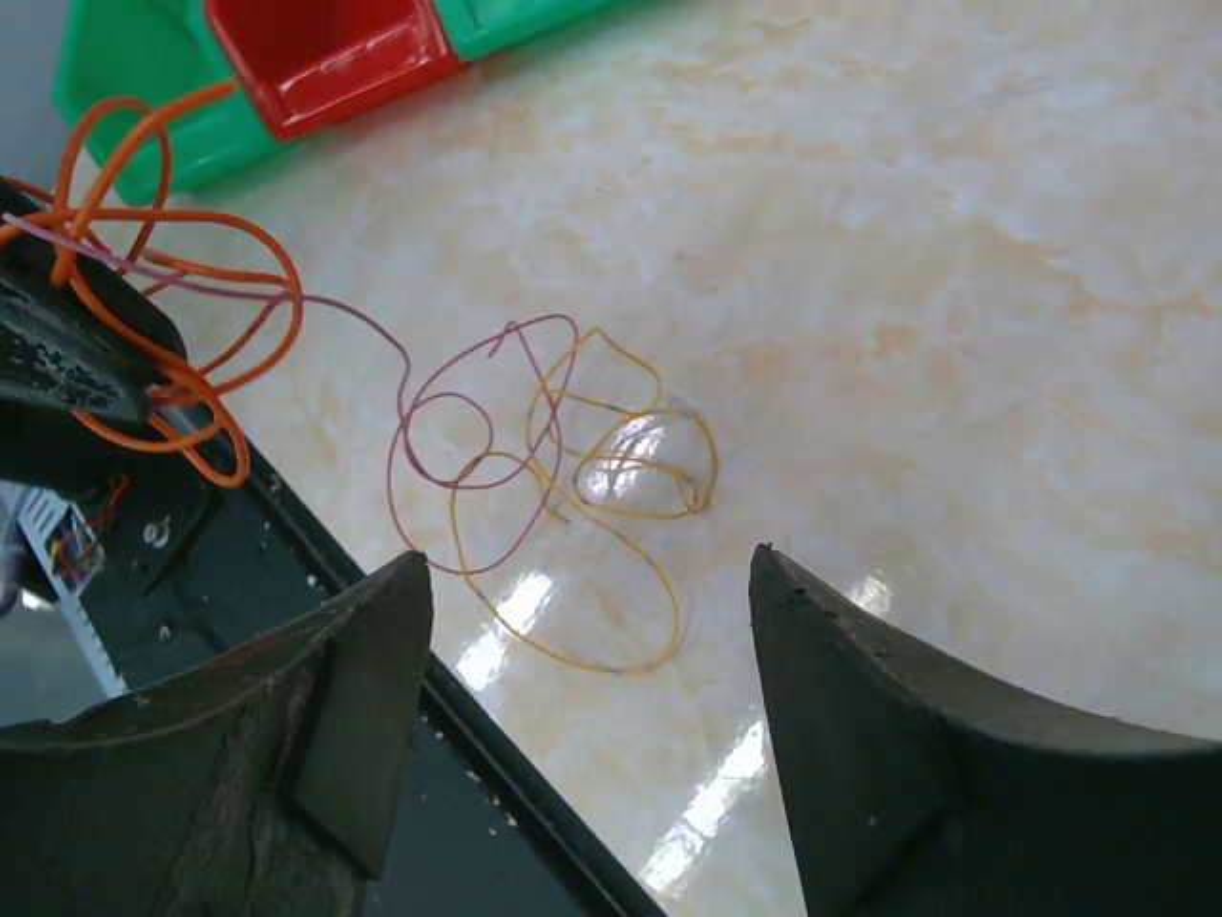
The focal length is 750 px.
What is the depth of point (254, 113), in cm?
40.1
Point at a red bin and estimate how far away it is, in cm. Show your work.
Position in the image: (316, 62)
Endpoints: (235, 69), (459, 69)
Size in pixels = 459 - 235 = 224 px
Physical size ≈ 11.8 cm
Distance from the camera = focal length × physical size / size in pixels = 750 × 11.8 / 224 = 39.5 cm
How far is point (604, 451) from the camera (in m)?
0.308
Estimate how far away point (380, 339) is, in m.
0.377
